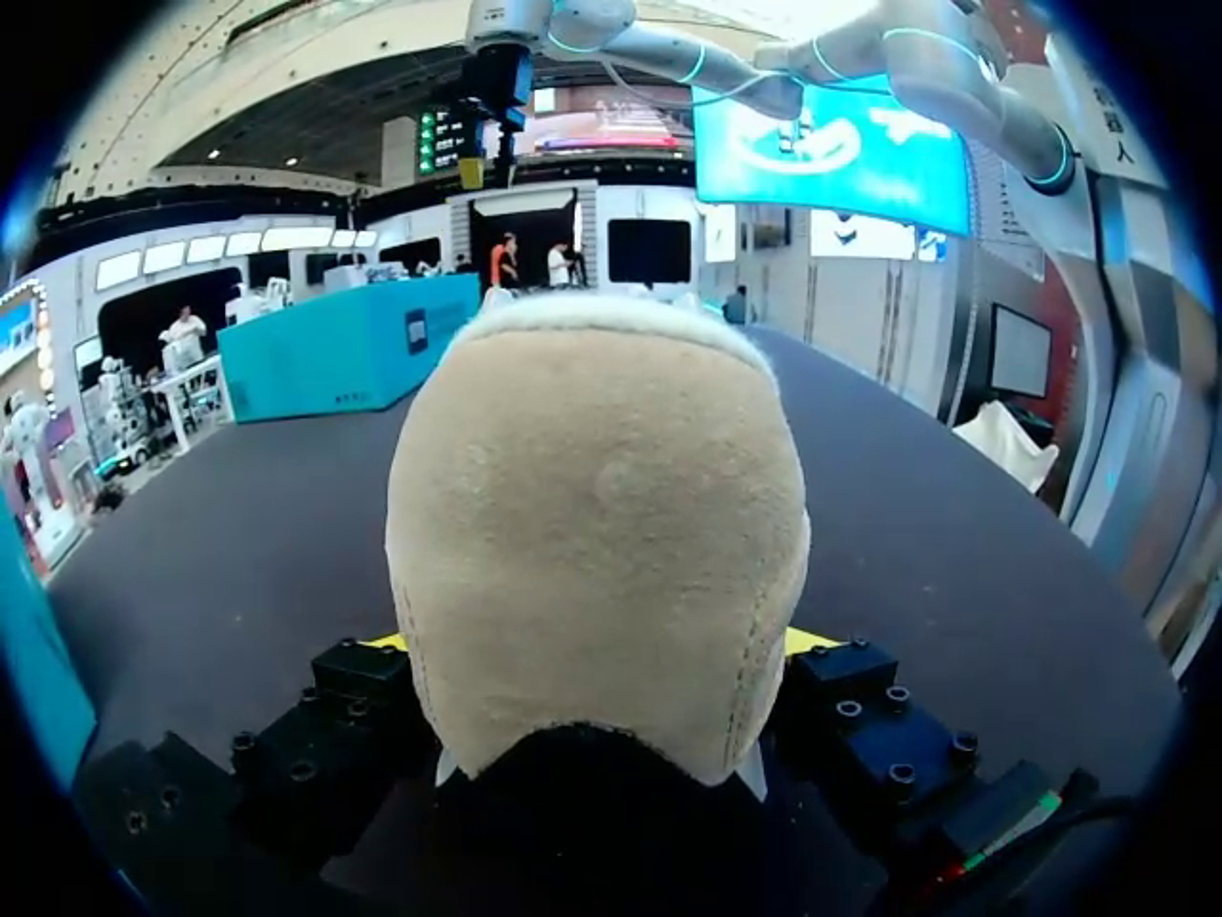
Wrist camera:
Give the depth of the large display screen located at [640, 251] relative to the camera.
Roughly 5441 millimeters.
